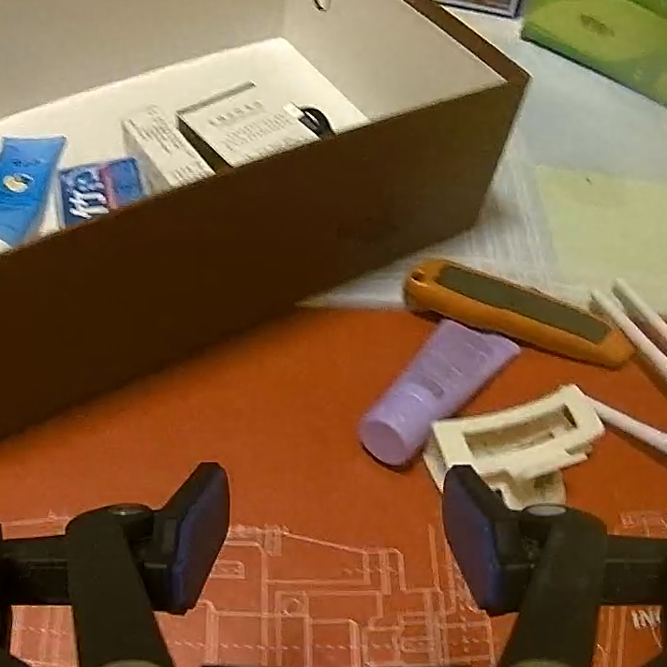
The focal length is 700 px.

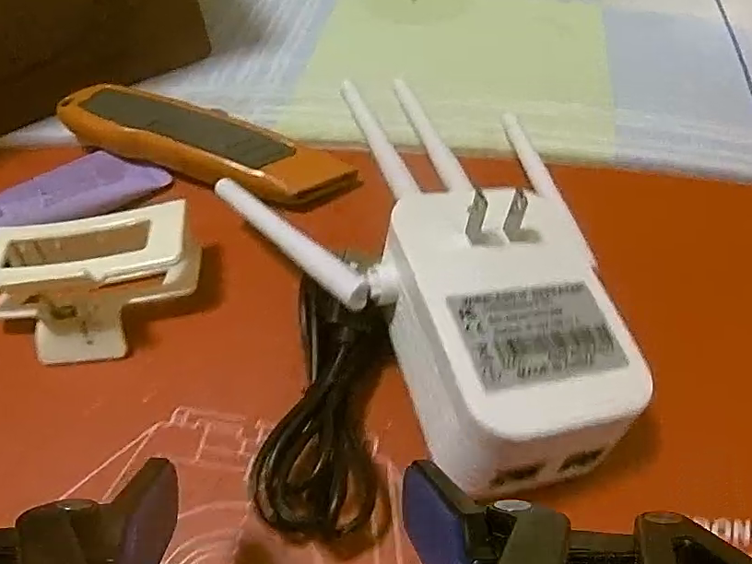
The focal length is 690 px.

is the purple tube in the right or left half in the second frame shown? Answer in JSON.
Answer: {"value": "left"}
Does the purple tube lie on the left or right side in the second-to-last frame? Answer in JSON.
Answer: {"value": "right"}
